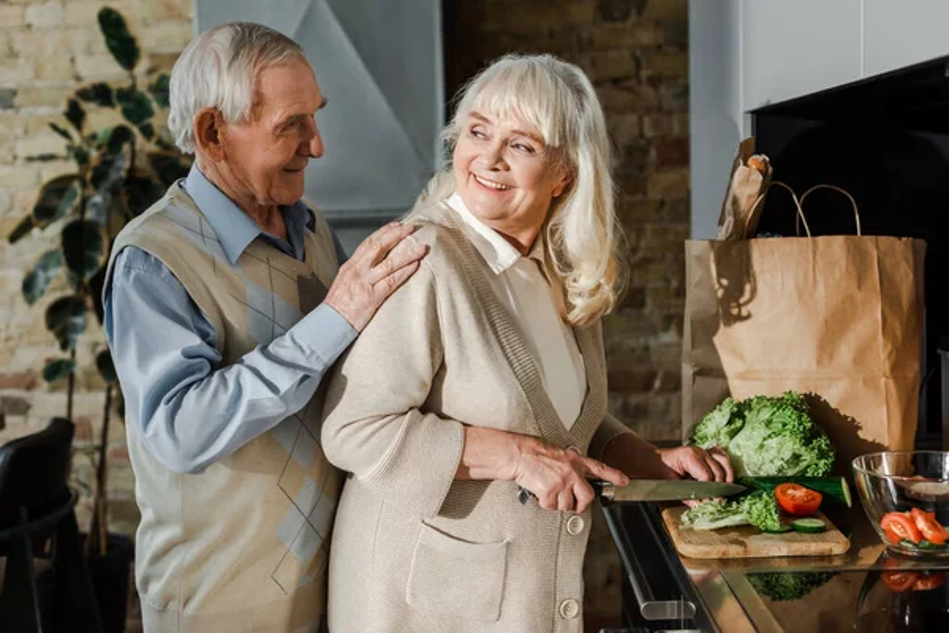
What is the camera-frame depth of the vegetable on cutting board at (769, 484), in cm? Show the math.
Edge pixels: (739, 477), (851, 497)
Real span parallel to the image plane ≈ 17.0 cm
Apparent span = √((851 - 739)² + (497 - 477)²) = 114 px
Focal length ≈ 1030 px
Depth = focal length · real span / apparent span = 1030 · 17.0 / 114 = 153.6 cm
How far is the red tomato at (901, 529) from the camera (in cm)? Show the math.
Edge pixels: (880, 527), (917, 528)
Real span parallel to the image plane ≈ 4.8 cm
Apparent span = √((917 - 880)² + (528 - 527)²) = 37 px
Depth = focal length · real span / apparent span = 1030 · 4.8 / 37 = 133.6 cm
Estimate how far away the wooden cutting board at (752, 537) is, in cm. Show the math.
Edge pixels: (667, 532), (849, 541)
Real span parallel to the image plane ≈ 24.2 cm
Apparent span = √((849 - 667)² + (541 - 532)²) = 182 px
Depth = focal length · real span / apparent span = 1030 · 24.2 / 182 = 137.0 cm
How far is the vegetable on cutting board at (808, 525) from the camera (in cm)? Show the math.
Edge pixels: (790, 525), (826, 525)
Real span parallel to the image plane ≈ 4.9 cm
Apparent span = 826 - 790 = 36 px
Depth = focal length · real span / apparent span = 1030 · 4.9 / 36 = 140.2 cm
